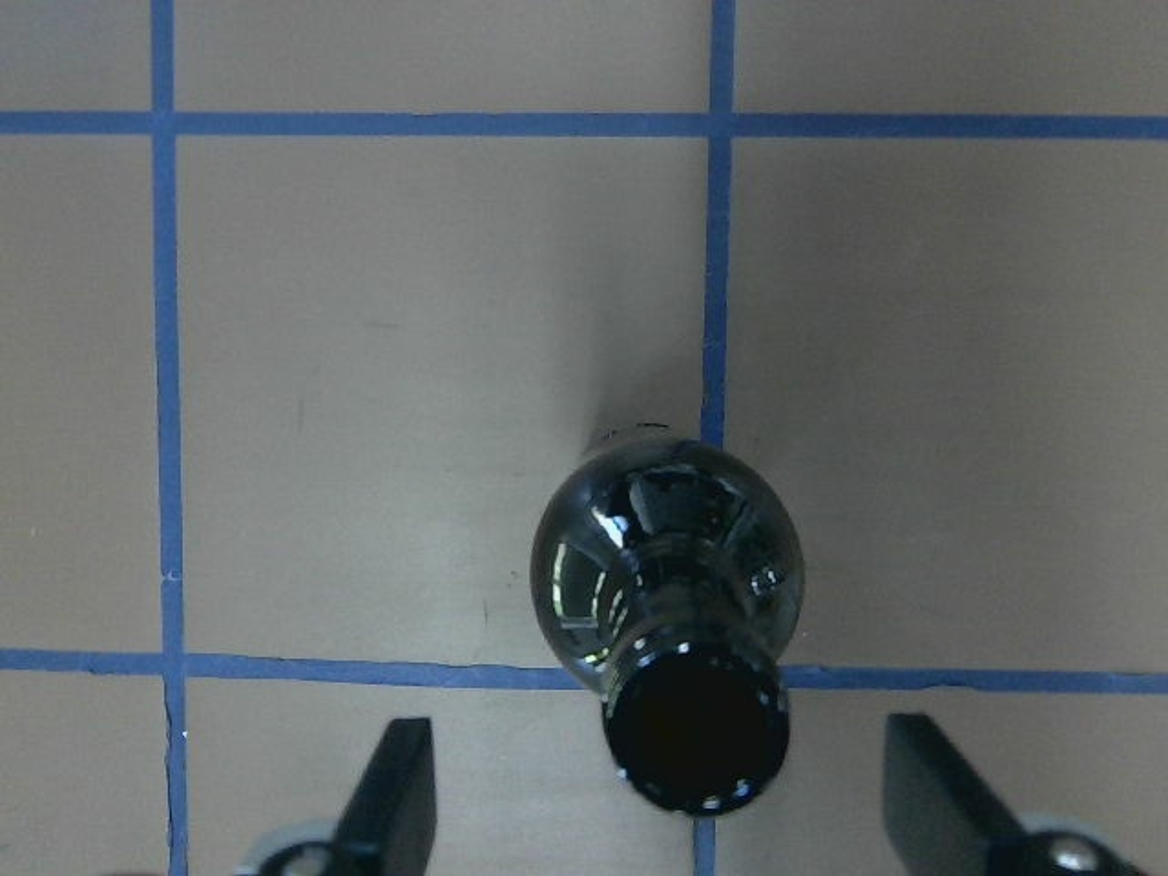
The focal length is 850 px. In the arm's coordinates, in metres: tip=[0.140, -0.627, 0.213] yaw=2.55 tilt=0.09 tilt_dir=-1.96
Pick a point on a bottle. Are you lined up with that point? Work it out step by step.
Bottle: at (667, 561)
Going straight down, the gripper lands at: (654, 744)
Gap right in the picture ≈ 0.004 m
Gap up in the picture ≈ 0.033 m
Picture right, in the arm's axes = (cos(yaw), sin(yaw)) = (cos(2.55), sin(2.55)) = (-0.830, 0.558)
Picture up, in the arm's axes = (-sin(yaw), cos(yaw)) = (-0.558, -0.830)
Move = gap right × picture right + gap up × picture up = 0.004 × (-0.830, 0.558) + 0.033 × (-0.558, -0.830) = (-0.022, -0.025) m
Goal = tip + move = (0.140, -0.627) + (-0.022, -0.025) = (0.118, -0.652) m
Length of the move = √((-0.022)² + (-0.025)²) = 0.033 m
Lined up (within 0.02 m)? 0.033 ≥ 0.02, so no
